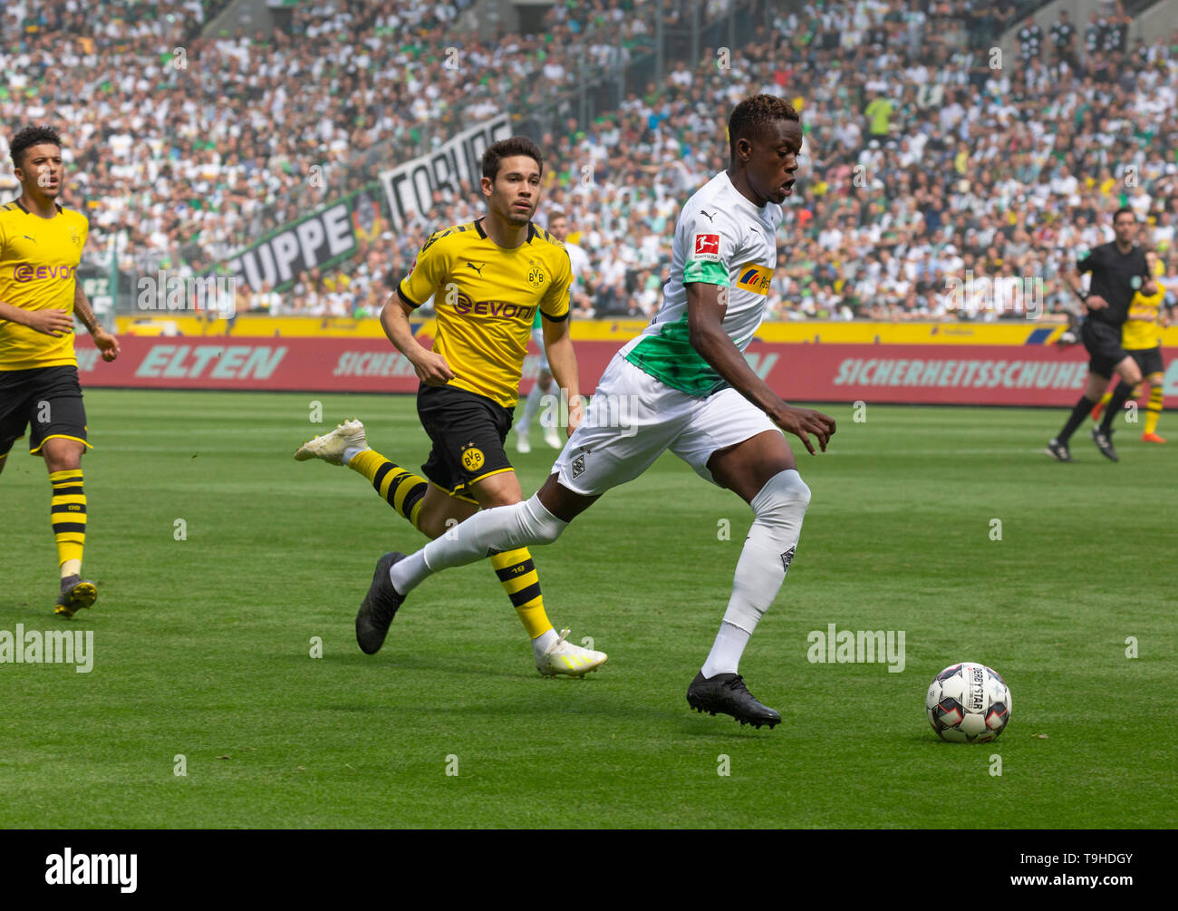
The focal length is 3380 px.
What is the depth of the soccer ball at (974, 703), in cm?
1135.9
